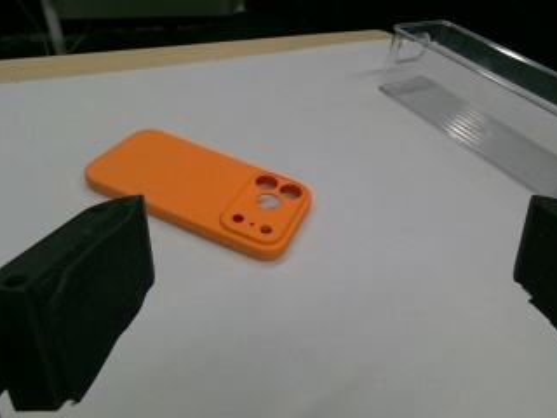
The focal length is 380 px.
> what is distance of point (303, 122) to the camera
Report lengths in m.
0.376 m
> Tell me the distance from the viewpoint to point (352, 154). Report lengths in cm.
34.6 cm
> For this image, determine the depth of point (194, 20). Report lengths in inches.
68.3 in
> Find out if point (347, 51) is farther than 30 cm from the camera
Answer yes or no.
yes
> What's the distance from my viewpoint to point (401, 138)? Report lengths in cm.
37.7 cm
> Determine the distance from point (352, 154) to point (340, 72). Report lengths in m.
0.179 m
